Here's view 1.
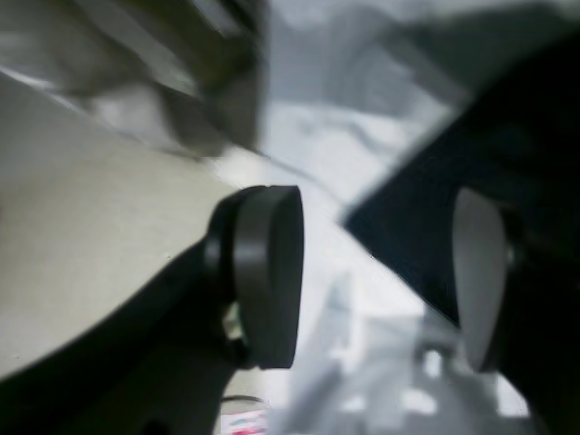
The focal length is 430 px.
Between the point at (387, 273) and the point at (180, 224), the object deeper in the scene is the point at (180, 224).
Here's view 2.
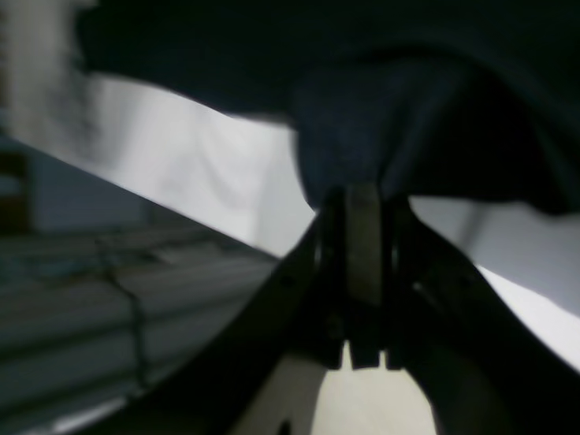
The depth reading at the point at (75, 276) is 31.9 cm.
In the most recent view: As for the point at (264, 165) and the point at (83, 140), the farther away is the point at (83, 140).
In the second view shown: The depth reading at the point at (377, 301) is 9.3 cm.
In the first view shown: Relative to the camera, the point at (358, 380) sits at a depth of 26.2 cm.
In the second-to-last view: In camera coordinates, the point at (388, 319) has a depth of 26.5 cm.
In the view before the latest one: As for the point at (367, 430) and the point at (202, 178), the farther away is the point at (202, 178).
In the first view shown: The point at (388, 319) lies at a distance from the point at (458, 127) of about 13.9 cm.
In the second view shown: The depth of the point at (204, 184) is 42.7 cm.
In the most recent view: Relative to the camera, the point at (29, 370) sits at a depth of 27.7 cm.
